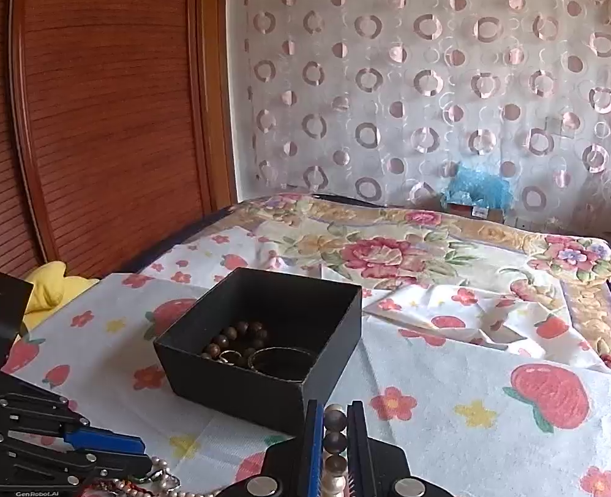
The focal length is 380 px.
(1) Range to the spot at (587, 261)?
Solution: 38.9 inches
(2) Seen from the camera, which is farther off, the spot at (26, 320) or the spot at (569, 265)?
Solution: the spot at (569, 265)
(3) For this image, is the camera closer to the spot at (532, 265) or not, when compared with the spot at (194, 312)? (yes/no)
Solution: no
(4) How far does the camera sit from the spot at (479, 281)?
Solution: 37.7 inches
